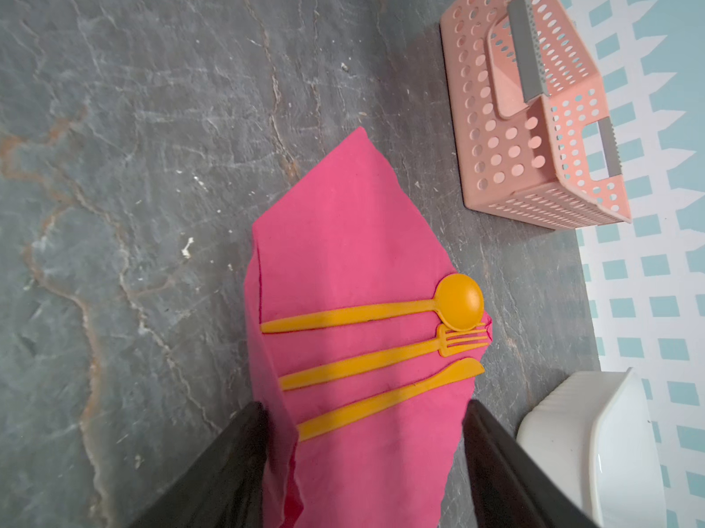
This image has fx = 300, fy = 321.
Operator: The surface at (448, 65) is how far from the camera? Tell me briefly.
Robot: Its depth is about 284 mm.
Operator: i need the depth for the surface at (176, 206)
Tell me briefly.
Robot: About 127 mm.
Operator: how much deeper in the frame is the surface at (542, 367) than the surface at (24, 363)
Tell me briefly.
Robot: Around 238 mm deeper.
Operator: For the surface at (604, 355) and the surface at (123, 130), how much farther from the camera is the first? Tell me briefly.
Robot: It's 386 mm deeper.
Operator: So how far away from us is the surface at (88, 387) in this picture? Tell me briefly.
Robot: Close to 104 mm.
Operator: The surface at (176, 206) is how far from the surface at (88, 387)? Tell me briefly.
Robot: Roughly 67 mm in a straight line.
